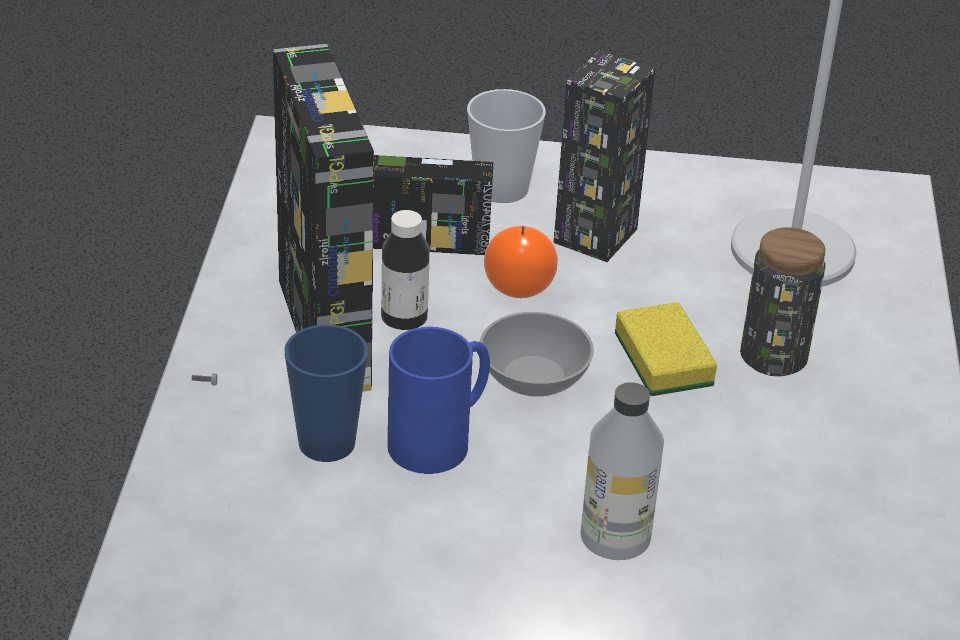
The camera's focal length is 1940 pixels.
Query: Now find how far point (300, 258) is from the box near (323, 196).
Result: approx. 0.14 m
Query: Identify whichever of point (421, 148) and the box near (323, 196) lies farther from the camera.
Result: point (421, 148)
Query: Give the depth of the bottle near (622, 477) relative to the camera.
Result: approx. 1.67 m
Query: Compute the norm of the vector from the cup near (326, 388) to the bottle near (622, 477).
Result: approx. 0.28 m
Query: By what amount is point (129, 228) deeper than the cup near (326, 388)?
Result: approx. 1.62 m
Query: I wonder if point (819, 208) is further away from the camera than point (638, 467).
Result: yep
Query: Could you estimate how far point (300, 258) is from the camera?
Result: approx. 1.87 m
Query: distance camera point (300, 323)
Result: approx. 1.93 m
